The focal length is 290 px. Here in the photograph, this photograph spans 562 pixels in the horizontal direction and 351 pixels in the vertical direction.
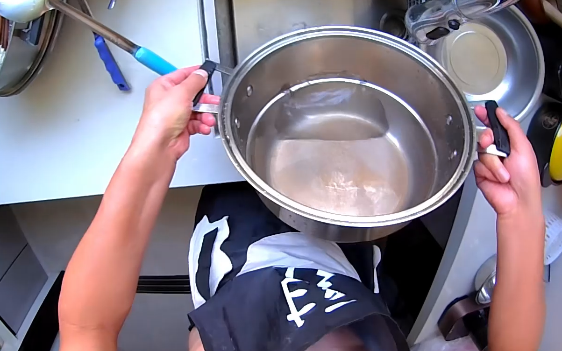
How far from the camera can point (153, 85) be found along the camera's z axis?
29.3 cm

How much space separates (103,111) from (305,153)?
0.384m

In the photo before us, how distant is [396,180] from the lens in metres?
0.445

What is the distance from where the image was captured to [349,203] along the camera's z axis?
428 mm

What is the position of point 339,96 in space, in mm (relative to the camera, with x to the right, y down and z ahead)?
(97, -133, 464)

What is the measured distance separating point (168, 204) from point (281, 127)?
1.266 m

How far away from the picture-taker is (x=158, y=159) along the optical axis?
282 millimetres

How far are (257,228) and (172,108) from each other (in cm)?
27.5

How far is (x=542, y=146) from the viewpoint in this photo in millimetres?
488

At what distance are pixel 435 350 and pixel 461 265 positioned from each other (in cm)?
38.6

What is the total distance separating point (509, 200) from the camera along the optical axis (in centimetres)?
25.4

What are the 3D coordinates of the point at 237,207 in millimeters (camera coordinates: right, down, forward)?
(-84, 62, 547)

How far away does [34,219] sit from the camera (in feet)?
3.928

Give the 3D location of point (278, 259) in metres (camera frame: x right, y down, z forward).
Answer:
(-0.003, 0.121, 0.404)

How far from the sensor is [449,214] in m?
0.873

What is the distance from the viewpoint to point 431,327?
0.900m
